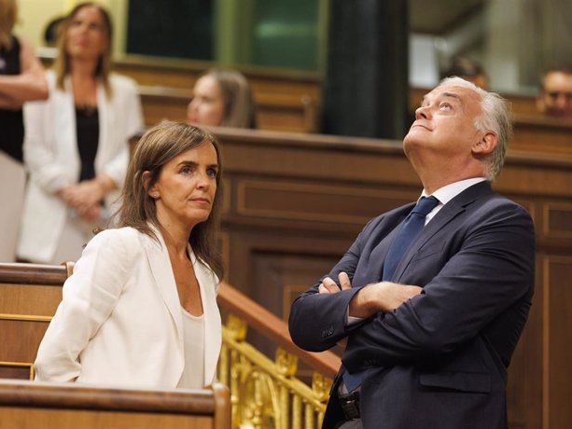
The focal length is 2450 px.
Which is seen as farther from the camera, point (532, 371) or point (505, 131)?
point (532, 371)

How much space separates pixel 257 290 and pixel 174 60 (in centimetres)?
947

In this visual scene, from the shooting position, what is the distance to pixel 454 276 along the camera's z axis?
604 centimetres

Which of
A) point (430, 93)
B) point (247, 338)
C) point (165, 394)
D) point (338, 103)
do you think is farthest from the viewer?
point (338, 103)

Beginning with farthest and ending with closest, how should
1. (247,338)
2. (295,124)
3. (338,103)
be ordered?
1. (295,124)
2. (338,103)
3. (247,338)

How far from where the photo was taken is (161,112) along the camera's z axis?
15851 mm

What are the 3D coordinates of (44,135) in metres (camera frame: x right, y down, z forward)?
(-1.14, -0.37, 11.60)

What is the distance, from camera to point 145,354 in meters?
6.02

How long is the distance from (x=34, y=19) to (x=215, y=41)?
2.06m

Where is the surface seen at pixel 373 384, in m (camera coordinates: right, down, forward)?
(0.22, 0.42, 6.08)

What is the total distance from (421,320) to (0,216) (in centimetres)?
429

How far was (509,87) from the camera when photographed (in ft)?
79.6

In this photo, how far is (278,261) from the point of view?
12148 millimetres

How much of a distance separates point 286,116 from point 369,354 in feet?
36.1

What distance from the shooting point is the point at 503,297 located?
20.0 feet

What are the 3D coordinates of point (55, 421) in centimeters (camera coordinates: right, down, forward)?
(-46, 41, 487)

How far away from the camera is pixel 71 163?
37.8 ft

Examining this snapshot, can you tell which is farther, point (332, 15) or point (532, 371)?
point (332, 15)

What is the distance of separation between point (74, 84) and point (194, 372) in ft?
18.5

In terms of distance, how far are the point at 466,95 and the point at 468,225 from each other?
680mm

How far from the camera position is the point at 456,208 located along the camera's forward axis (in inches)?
256

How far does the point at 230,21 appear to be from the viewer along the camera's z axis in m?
23.5

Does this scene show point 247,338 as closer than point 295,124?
Yes
